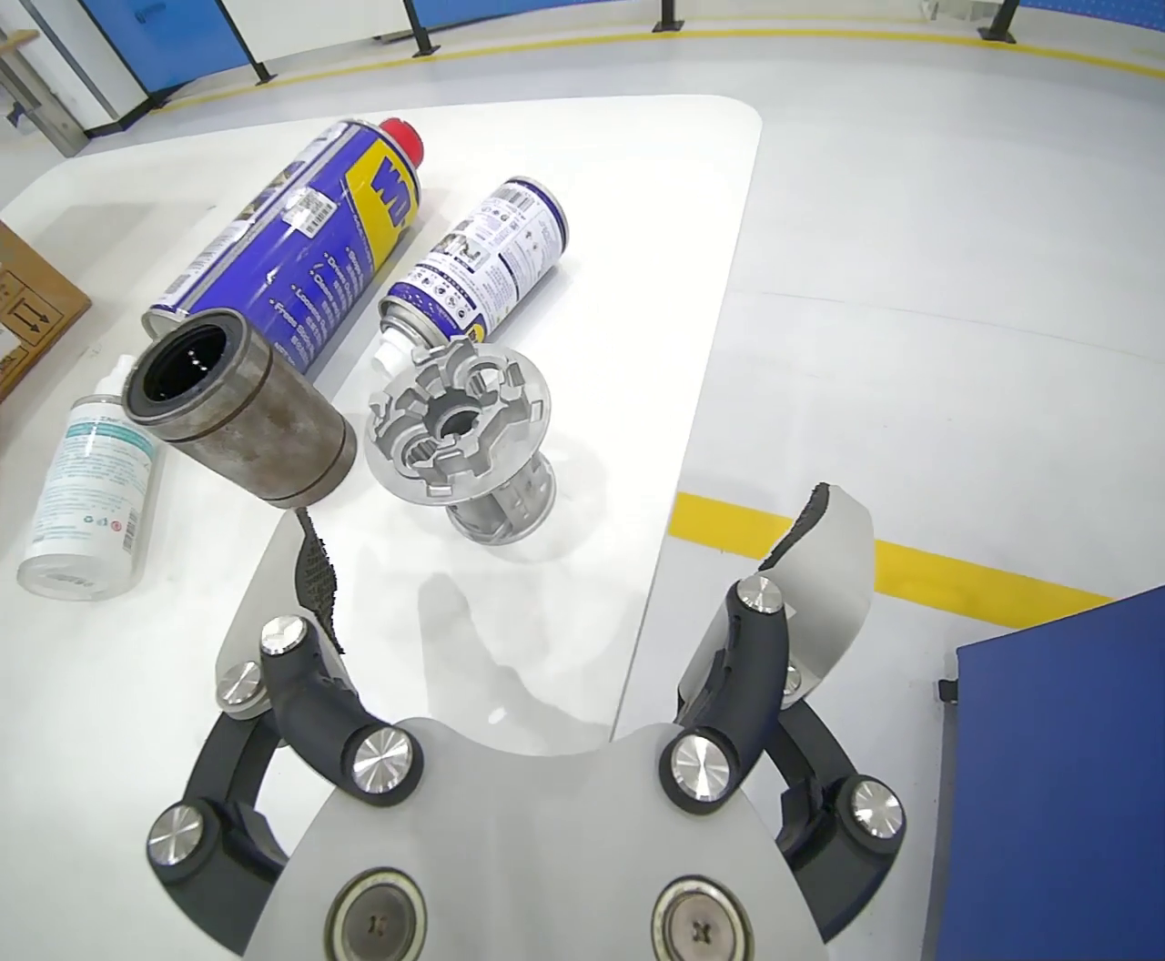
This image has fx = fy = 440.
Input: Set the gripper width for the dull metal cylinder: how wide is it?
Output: 5.1 cm.
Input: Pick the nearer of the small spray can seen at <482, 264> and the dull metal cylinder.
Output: The dull metal cylinder.
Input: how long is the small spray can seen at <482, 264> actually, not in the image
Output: 11.6 cm.
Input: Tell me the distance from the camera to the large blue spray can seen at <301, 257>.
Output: 20.4 cm.
